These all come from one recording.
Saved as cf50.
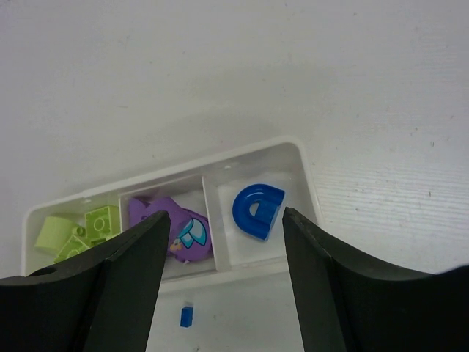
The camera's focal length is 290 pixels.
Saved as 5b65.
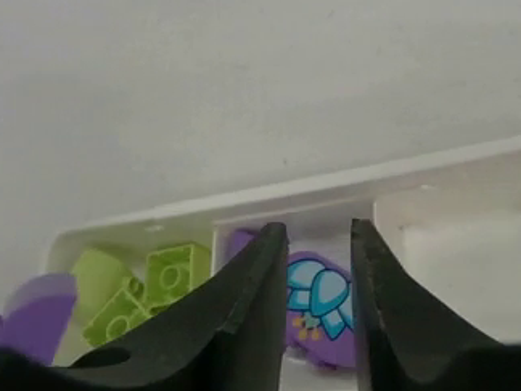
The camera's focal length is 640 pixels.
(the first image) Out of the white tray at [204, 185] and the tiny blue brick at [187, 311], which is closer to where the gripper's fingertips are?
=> the white tray
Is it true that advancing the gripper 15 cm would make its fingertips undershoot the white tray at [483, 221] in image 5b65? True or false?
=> false
